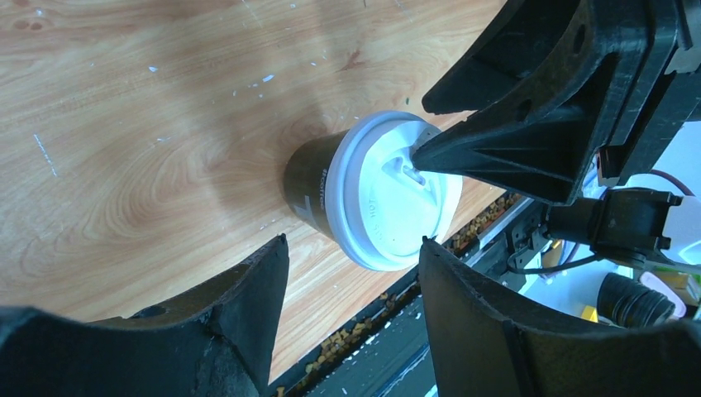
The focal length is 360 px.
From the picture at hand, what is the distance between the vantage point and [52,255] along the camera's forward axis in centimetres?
18.9

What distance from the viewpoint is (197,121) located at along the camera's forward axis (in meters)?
0.222

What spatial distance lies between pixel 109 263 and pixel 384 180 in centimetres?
16.5

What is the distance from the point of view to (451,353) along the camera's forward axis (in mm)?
98

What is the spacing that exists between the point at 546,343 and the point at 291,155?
230 mm

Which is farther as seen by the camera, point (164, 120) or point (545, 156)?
point (164, 120)

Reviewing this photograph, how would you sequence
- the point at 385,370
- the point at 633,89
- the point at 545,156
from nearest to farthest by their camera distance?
the point at 633,89
the point at 545,156
the point at 385,370

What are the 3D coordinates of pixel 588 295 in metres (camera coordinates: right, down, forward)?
(0.427, 0.173, 0.652)

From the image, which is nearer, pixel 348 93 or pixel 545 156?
pixel 545 156

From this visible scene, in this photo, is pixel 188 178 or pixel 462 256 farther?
pixel 462 256

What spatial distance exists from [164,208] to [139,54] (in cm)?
9.0

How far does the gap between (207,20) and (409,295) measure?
0.300 metres

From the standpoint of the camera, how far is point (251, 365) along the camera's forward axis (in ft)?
0.311

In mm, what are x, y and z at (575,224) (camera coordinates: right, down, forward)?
(282, 29, 457)

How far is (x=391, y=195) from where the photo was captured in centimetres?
18.8

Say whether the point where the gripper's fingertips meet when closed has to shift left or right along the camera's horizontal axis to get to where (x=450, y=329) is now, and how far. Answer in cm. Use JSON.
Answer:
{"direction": "right", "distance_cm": 2.8}

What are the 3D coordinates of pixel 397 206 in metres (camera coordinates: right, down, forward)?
(0.022, 0.002, 0.192)

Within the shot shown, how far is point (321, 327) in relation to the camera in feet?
0.990

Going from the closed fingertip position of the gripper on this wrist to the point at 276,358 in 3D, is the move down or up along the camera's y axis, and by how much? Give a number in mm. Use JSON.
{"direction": "down", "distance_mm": 106}

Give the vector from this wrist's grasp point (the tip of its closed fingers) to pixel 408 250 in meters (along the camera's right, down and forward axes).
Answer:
(0.030, 0.009, 0.049)

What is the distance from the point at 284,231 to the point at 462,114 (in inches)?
9.35

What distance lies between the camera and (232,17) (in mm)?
225

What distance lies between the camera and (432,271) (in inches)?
4.83

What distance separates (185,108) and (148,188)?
5.3 cm

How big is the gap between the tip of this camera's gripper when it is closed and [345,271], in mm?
166

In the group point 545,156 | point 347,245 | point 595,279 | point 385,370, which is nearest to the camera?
point 545,156

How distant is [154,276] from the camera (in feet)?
0.723
